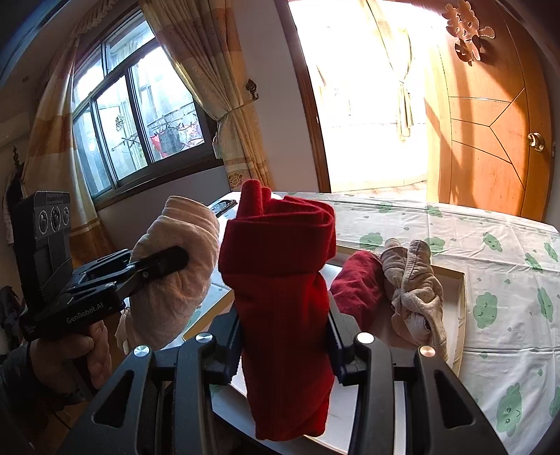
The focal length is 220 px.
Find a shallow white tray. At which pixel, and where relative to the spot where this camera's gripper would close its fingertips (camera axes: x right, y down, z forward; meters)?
(462, 308), offset (0.223, 0.047, 0.060)

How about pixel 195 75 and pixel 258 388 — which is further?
pixel 195 75

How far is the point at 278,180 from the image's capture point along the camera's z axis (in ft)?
3.962

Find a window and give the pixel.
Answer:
[140, 123]

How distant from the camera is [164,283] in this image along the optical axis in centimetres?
15.1

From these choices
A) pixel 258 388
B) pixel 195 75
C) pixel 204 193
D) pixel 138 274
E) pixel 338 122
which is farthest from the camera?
pixel 338 122

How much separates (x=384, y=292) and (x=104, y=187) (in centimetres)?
230.4

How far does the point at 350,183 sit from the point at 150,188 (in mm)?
2304

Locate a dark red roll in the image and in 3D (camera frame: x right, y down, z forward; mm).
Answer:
(357, 284), at (87, 49, 239)

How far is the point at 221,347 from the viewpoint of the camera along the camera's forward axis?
0.077 metres

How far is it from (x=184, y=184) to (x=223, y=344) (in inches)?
54.44

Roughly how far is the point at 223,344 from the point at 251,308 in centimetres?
2.5

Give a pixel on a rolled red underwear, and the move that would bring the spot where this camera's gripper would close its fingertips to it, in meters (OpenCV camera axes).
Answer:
(280, 280), offset (-0.002, -0.018, -0.025)

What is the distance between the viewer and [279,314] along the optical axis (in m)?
0.099

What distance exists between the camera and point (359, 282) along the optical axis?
9.42 inches

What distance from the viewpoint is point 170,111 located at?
1.088m

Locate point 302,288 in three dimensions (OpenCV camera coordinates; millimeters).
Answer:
(10, 23, 104)

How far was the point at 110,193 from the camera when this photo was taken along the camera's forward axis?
1454 millimetres

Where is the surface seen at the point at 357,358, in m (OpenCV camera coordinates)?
(0.030, 0.046, 0.073)

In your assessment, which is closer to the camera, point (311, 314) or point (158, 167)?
point (311, 314)

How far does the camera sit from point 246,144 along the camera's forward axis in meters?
1.033
